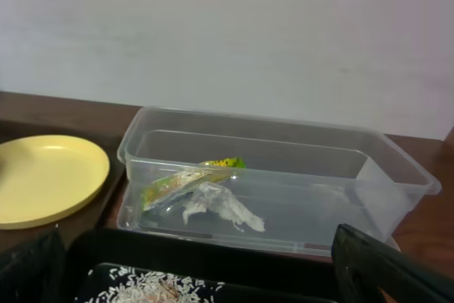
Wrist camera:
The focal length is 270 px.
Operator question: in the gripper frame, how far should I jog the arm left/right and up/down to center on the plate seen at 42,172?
left: 20.9 centimetres and down: 11.1 centimetres
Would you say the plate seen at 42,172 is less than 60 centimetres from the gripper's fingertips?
yes
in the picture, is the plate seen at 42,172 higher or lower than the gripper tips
higher
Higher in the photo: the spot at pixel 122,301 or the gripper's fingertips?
the gripper's fingertips
